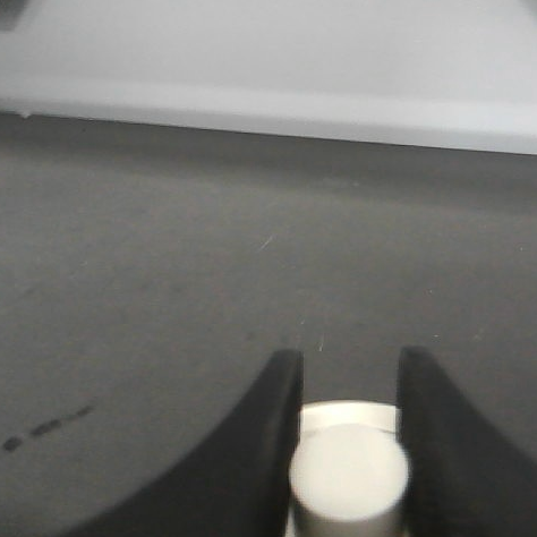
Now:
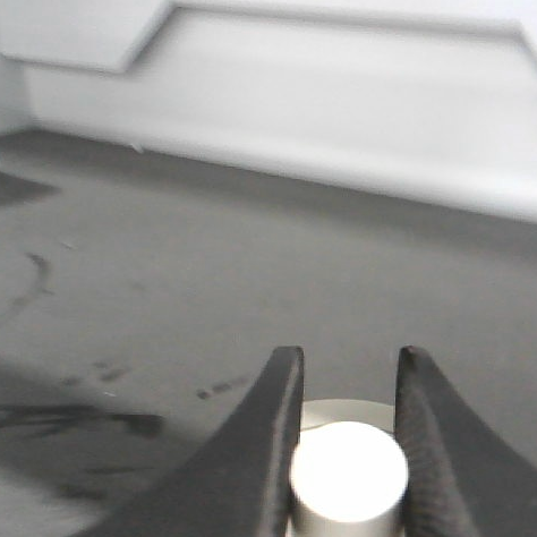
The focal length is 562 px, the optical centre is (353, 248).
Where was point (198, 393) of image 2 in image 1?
[6, 442]
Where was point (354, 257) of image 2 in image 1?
[281, 218]
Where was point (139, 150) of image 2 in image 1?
[26, 115]
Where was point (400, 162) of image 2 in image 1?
[341, 101]
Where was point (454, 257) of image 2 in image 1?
[412, 207]
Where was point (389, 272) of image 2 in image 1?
[326, 233]
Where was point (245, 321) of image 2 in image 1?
[111, 317]
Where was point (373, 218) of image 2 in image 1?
[310, 169]
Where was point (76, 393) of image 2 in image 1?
out of view
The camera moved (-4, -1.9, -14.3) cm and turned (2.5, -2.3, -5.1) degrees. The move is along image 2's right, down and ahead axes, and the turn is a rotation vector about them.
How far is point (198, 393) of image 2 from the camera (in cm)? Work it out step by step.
Match in image 1: (6, 442)
Lens distortion: small
Corrected for the turn = (6, 442) rotated by (-2.5, 2.3, 5.1) degrees = (15, 434)
Shift in x = 15 - 198 = -183 px
Pixels from centre = 15 - 353 = -338 px
Depth = (focal length * move right - pixels from centre * move ahead) / shift = (562 * (-4) - (-338) * (-14.3)) / (-183) = (-2248 - 4833.4) / (-183) = -7081.4 / (-183) = 38.7 cm
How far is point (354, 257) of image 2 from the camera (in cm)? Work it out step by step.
Match in image 1: (281, 218)
Lens distortion: small
Corrected for the turn = (281, 218) rotated by (-2.5, 2.3, 5.1) degrees = (306, 237)
Shift in x = 306 - 354 = -48 px
Pixels from centre = 306 - 353 = -47 px
Depth = (focal length * move right - pixels from centre * move ahead) / shift = (562 * (-4) - (-47) * (-14.3)) / (-48) = (-2248 - 672.1) / (-48) = -2920.1 / (-48) = 60.8 cm
